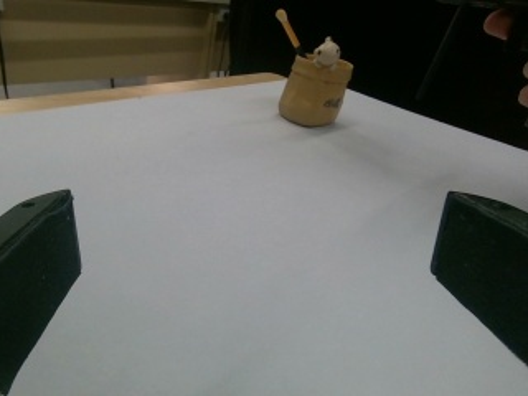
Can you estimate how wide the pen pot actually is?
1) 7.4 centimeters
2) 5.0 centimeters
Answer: 1) 7.4 centimeters
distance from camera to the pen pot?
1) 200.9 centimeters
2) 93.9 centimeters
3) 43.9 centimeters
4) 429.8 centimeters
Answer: 3) 43.9 centimeters
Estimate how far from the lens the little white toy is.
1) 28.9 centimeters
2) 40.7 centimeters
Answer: 2) 40.7 centimeters
